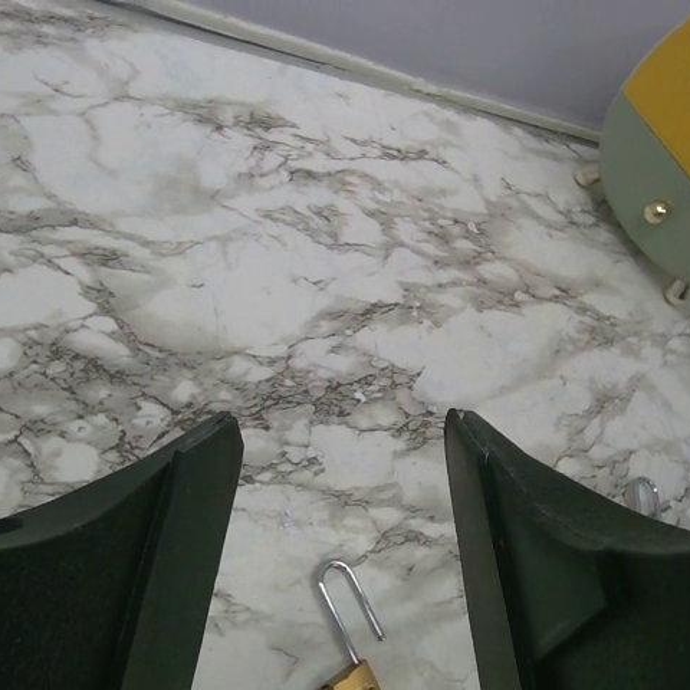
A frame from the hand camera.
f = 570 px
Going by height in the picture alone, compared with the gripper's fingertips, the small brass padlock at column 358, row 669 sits lower.
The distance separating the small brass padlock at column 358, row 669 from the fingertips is 8.1 inches.
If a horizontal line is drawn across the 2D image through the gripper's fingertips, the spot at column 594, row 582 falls below it.
